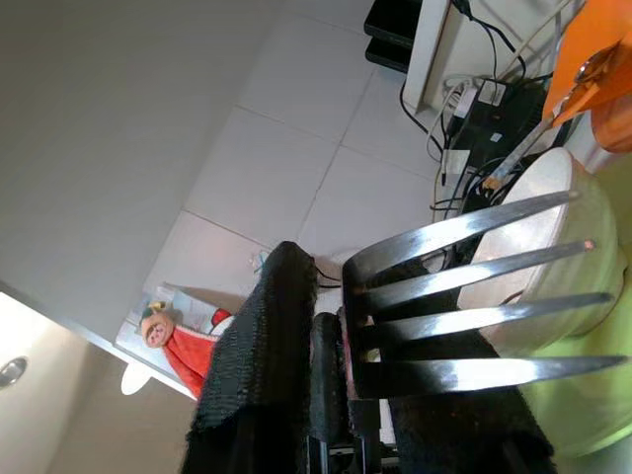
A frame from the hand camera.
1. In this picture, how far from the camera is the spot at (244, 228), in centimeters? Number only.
90.2
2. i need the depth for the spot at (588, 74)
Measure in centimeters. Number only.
25.9
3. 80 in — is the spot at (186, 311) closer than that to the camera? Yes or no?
Yes.
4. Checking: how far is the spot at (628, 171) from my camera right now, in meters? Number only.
0.287
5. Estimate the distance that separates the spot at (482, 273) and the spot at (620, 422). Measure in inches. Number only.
7.8
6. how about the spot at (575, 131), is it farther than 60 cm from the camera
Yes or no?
No.
